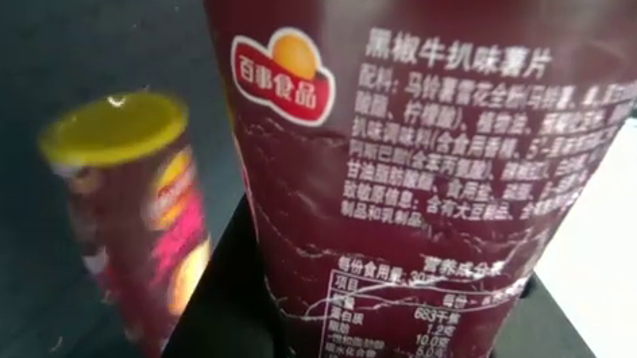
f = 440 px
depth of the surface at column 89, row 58 12.3 inches.
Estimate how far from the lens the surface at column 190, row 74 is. 17.3 inches.
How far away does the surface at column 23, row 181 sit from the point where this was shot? 11.0 inches.
